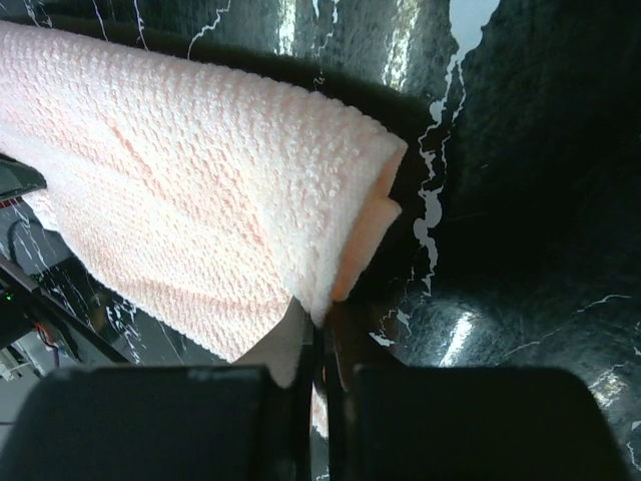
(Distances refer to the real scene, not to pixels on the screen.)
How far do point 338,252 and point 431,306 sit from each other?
0.131 feet

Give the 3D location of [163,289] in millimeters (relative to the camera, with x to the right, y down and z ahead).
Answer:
(-83, 23, 202)

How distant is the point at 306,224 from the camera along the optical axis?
0.361 feet

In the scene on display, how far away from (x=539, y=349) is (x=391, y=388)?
0.322 feet

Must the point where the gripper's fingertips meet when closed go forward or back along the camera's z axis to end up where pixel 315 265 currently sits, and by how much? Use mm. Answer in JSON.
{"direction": "back", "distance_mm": 36}

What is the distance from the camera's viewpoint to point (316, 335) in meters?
0.101

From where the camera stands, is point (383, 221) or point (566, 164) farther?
point (383, 221)

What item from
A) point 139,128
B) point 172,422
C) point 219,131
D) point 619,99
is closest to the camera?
point 172,422

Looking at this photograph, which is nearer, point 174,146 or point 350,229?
point 350,229

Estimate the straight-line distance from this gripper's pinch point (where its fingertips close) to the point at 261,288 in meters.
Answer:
0.024

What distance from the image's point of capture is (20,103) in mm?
169

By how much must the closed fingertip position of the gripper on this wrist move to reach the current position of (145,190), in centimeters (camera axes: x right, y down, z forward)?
(-7.3, -4.2, 1.4)

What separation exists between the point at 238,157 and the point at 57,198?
0.176m

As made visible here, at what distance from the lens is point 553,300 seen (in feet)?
0.333

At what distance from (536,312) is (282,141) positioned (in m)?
0.083

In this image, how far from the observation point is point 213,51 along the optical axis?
0.123 m

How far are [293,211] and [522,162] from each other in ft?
0.194

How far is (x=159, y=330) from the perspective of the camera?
0.290 meters

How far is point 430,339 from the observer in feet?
0.441

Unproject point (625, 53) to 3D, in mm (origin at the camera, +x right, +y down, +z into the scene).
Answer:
(54, -34, 70)

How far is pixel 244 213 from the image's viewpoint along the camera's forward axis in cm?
13.3

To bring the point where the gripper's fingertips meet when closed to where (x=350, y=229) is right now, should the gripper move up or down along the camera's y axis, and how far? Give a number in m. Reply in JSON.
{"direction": "up", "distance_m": 0.023}

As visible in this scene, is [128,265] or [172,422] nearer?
[172,422]

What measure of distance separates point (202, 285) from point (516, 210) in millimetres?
135

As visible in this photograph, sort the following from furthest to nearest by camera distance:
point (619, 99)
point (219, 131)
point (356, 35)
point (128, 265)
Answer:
point (128, 265) > point (219, 131) > point (356, 35) > point (619, 99)

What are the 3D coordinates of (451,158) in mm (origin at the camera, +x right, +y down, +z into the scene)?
(32, -21, 98)

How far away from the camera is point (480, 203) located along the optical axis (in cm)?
9.9
